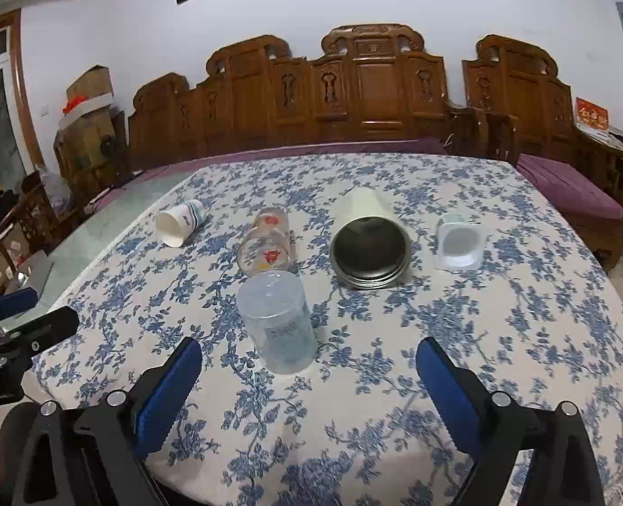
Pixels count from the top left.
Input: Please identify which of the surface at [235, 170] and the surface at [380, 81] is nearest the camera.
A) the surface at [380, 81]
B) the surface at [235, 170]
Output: B
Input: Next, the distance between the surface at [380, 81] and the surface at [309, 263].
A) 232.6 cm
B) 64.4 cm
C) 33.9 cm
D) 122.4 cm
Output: D
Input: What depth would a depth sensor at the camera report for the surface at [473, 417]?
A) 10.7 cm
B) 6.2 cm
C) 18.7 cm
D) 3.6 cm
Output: B
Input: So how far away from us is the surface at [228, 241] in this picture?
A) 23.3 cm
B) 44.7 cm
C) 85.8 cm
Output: B
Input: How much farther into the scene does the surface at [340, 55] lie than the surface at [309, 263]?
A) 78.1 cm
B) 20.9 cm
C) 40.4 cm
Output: A
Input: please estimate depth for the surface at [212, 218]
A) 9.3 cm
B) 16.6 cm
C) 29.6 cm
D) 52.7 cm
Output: D
